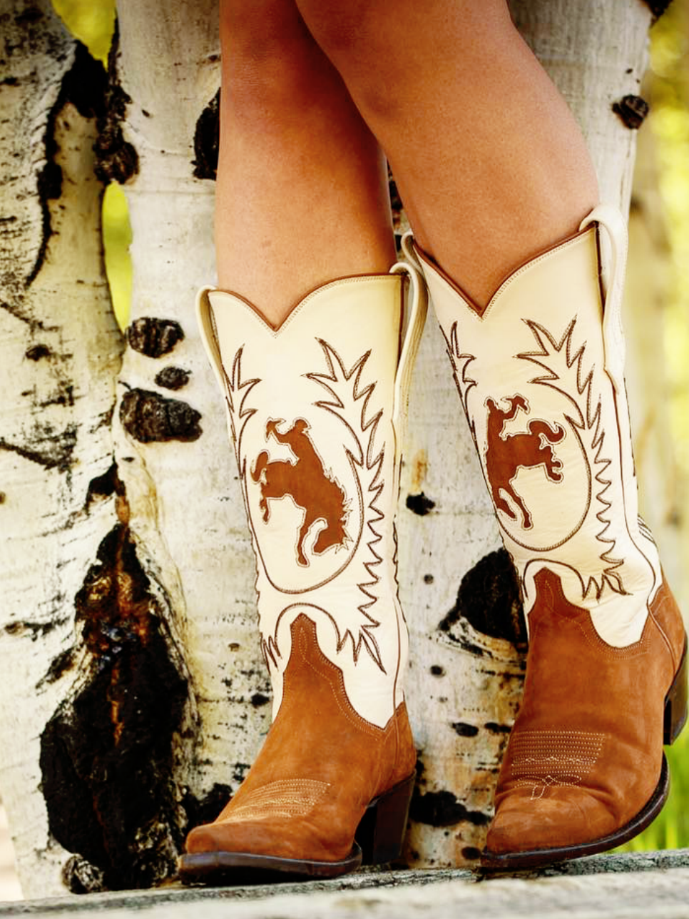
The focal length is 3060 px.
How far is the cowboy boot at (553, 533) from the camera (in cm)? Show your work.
Edge pixels: (528, 261), (599, 851)
Real span ≈ 33.7 cm
Span in the image = √((599 − 528)² + (851 − 261)²) = 594 px
Distance from the camera = focal length × real span ÷ span in the image = 3060 × 33.7 ÷ 594 = 173.6 cm
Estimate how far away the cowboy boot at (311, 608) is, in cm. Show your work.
Edge pixels: (315, 290), (299, 875)
Real span ≈ 33.4 cm
Span in the image = √((315 − 299)² + (875 − 290)²) = 585 px
Distance from the camera = focal length × real span ÷ span in the image = 3060 × 33.4 ÷ 585 = 174.7 cm
